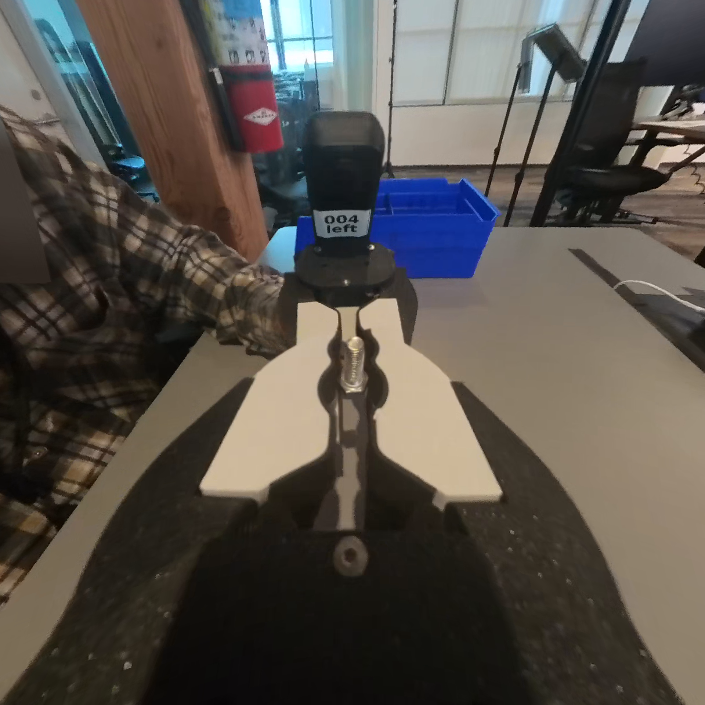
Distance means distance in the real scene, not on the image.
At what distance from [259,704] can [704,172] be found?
258.41 inches

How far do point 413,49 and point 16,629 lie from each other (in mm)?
5328

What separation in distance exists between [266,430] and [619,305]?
526 mm

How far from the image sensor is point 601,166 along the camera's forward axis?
2046 mm

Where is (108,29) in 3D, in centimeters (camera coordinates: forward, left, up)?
(50.1, 41.4, 54.8)

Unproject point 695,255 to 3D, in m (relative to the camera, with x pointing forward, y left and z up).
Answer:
(2.192, -2.540, 0.723)

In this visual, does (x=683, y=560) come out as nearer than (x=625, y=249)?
Yes

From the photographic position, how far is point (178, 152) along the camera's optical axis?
609 mm

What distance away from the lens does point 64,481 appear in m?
0.247

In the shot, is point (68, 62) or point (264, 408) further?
point (68, 62)

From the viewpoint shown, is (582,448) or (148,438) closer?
(582,448)

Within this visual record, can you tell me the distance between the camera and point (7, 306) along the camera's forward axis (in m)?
0.236

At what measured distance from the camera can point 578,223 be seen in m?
2.279

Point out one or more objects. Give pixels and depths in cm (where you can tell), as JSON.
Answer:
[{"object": "white cable", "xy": [683, 302]}, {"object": "bolt", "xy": [353, 366], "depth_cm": 14.7}, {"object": "blue bin", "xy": [438, 236], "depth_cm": 42.6}]

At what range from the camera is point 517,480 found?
0.066 metres

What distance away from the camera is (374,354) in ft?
0.362

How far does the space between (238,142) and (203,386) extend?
0.562m

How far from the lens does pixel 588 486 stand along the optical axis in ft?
0.760
